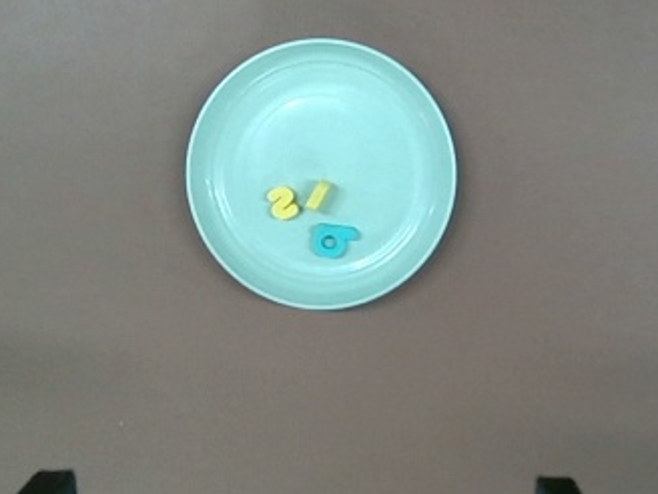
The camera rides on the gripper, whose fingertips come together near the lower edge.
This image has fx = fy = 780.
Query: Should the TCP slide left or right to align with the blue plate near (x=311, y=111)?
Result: left
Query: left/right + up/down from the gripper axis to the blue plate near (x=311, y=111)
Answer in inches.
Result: left: 1.0, then up: 3.3
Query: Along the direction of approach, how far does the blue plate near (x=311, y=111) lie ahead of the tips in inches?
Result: 17.2
